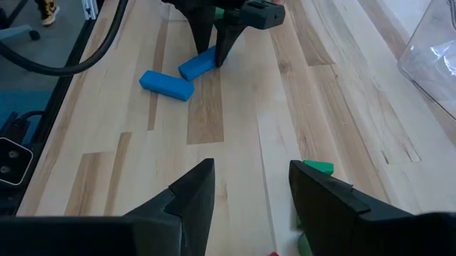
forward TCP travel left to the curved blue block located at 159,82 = 9 in
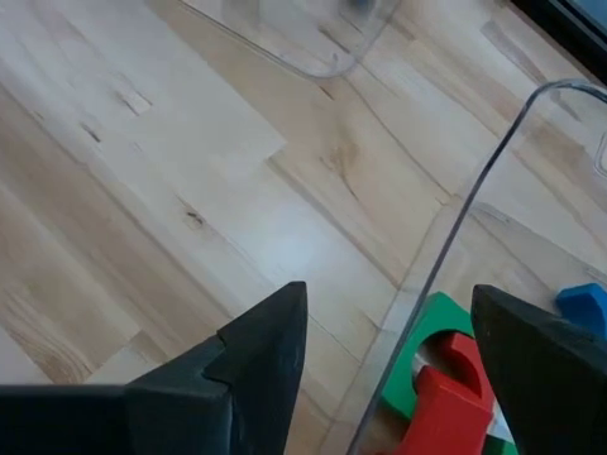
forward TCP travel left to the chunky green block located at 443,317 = 3 in
